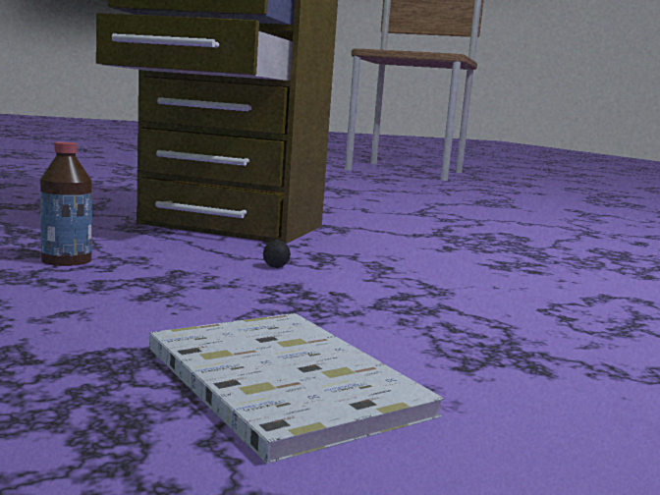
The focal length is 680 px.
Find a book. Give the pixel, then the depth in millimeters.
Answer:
(292, 384), 583 millimeters

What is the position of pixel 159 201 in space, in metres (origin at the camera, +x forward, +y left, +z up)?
(1.231, 0.309, 0.083)

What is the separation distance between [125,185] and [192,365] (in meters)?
1.295

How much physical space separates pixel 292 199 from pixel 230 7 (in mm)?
345

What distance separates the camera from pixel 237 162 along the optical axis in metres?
1.169

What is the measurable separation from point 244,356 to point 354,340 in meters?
0.157

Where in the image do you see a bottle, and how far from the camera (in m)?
(66,209), 0.952 m

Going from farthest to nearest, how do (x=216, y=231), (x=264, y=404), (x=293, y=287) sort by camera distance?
(x=216, y=231), (x=293, y=287), (x=264, y=404)

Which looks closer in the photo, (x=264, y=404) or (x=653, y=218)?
(x=264, y=404)

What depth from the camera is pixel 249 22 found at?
101.3cm

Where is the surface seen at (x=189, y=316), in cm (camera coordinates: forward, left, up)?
(79.1, 16.4, -8.1)

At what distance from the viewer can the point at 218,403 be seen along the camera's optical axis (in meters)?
0.551

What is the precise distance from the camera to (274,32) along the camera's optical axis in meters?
1.211

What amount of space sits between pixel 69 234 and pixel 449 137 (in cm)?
178.7

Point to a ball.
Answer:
[276,253]

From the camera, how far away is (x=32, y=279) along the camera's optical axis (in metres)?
0.893

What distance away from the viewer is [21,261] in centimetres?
97.5

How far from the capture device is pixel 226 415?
1.771ft

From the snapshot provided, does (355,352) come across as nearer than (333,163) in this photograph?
Yes

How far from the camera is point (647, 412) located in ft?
2.029
